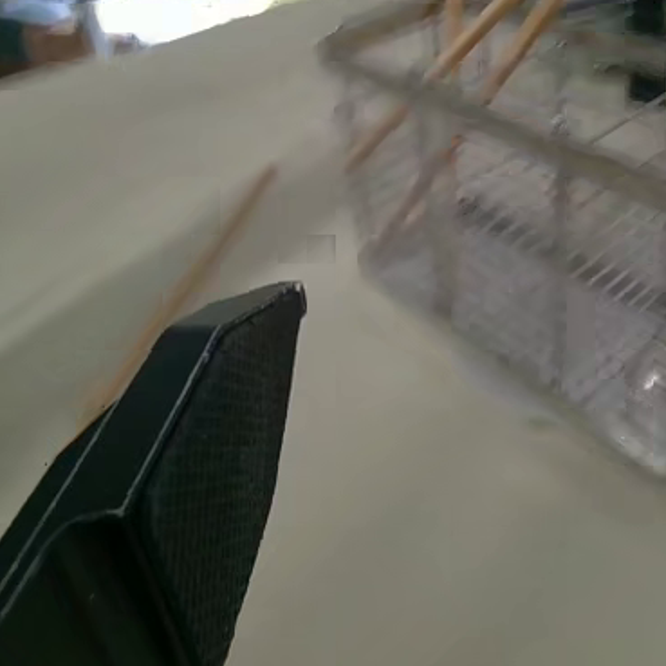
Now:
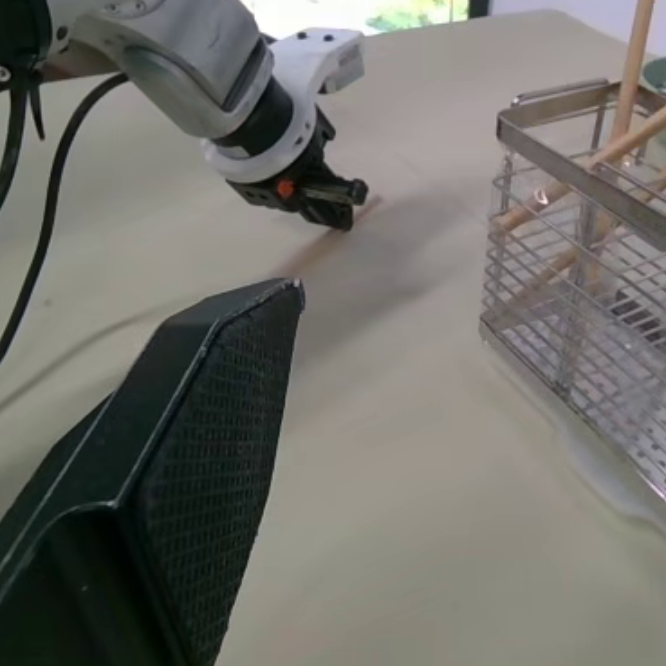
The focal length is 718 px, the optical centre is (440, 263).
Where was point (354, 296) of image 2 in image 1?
[238, 262]
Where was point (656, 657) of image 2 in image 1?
[560, 542]
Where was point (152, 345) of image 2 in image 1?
on the gripper
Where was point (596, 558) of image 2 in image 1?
[496, 462]
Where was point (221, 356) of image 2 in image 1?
on the gripper
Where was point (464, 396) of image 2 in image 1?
[356, 336]
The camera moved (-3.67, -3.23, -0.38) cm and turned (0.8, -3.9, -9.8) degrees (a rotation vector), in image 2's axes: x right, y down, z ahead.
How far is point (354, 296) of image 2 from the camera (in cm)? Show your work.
Match in image 1: (238, 262)
Lens distortion: small
Without the rotation = (238, 262) rotated by (-0.8, 3.9, 9.8) degrees = (292, 242)
Shift in x = 292 - 354 = -62 px
Pixels from centre = 292 - 440 = -148 px
Depth = (focal length * move right - pixels from centre * move ahead) / shift = (718 * (-3.67) - (-148) * (-0.38)) / (-62) = (-2635.06 - 56.24) / (-62) = -2691.3 / (-62) = 43.4 cm
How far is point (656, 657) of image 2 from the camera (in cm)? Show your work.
Match in image 1: (560, 542)
Lens distortion: small
Without the rotation = (560, 542) rotated by (-0.8, 3.9, 9.8) degrees = (560, 578)
Shift in x = 560 - 656 = -96 px
Pixels from centre = 560 - 440 = 120 px
Depth = (focal length * move right - pixels from centre * move ahead) / shift = (718 * (-3.67) - 120 * (-0.38)) / (-96) = (-2635.06 - (-45.6)) / (-96) = -2589.46 / (-96) = 27.0 cm
